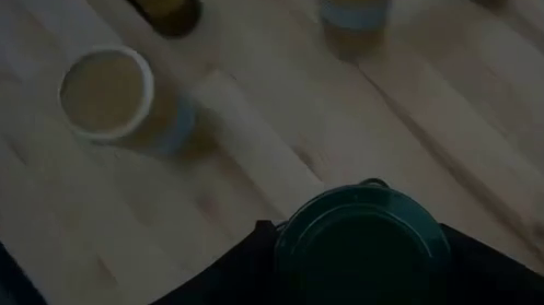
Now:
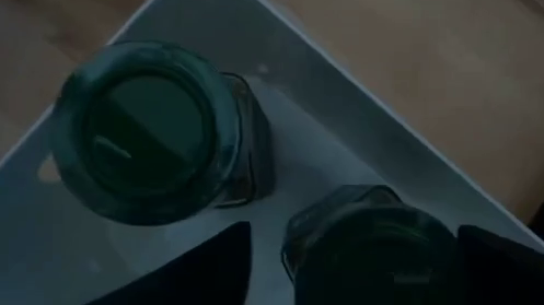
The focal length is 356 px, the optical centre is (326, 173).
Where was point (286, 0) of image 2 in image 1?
hidden
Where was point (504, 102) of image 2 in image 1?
hidden
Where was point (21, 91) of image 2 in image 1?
[171, 229]
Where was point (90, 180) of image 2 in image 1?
moved
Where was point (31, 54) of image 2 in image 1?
[182, 207]
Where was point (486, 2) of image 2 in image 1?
[482, 225]
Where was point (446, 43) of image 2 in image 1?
hidden
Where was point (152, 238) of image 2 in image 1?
out of view
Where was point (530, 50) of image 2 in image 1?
hidden
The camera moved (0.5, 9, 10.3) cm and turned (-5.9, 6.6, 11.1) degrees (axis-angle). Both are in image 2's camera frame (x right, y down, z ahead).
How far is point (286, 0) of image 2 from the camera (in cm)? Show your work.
Match in image 1: hidden, so can't triangulate
Depth ≈ 19.7 cm
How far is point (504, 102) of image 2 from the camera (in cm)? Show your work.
Match in image 1: hidden, so can't triangulate
Depth ≈ 20.4 cm
